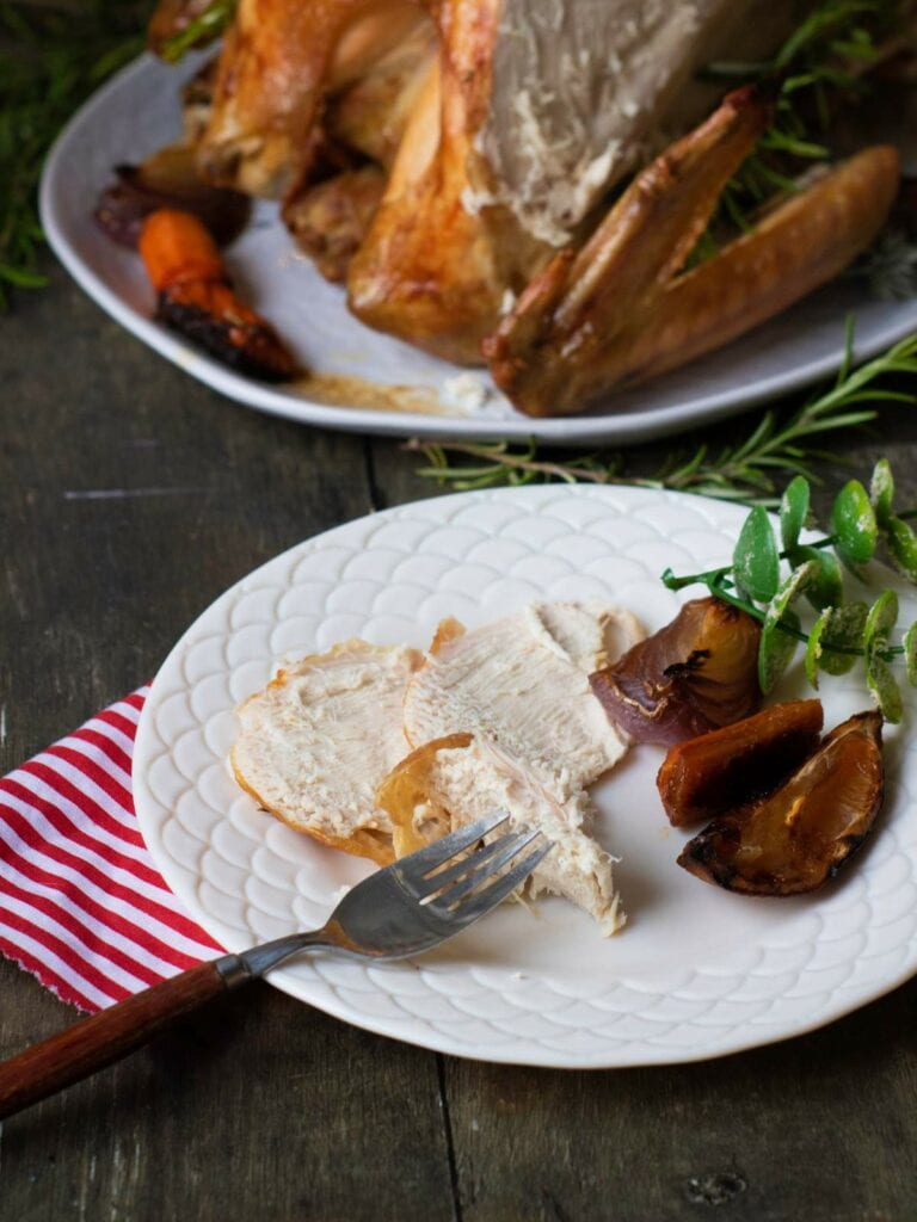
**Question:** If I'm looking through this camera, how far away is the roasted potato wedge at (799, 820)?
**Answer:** about 65.4 centimeters

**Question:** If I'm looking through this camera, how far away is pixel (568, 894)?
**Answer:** about 65.3 centimeters

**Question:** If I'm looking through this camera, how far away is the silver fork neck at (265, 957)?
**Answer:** about 62.0 centimeters

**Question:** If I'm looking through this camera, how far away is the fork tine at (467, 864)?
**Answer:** about 64.3 centimeters

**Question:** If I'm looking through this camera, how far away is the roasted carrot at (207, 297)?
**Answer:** about 95.3 centimeters

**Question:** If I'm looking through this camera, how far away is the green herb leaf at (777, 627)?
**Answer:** about 69.4 centimeters

